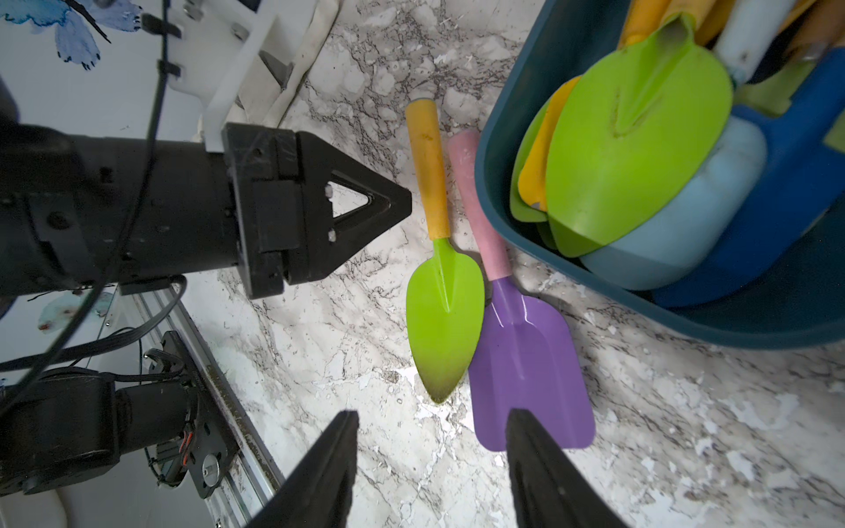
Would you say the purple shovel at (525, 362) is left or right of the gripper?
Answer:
Right for the purple shovel at (525, 362).
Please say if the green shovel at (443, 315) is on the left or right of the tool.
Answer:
Right!
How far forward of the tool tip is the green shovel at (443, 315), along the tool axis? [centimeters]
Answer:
12.7 cm ahead.
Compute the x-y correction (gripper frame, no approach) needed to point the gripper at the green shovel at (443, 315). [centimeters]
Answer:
In the end effector's frame, pointing the fingers straight at the green shovel at (443, 315) calls for a shift of 1.4 cm to the right and 5.0 cm down.
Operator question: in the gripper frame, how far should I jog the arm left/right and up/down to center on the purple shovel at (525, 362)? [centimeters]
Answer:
It's 6.7 cm to the right and 5.6 cm down in the gripper's frame.
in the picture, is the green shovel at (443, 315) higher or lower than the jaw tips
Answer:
The green shovel at (443, 315) is higher in the picture.
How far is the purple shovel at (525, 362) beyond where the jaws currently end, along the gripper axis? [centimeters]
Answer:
That'd be 8.7 cm.
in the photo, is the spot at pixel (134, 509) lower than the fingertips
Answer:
Yes.
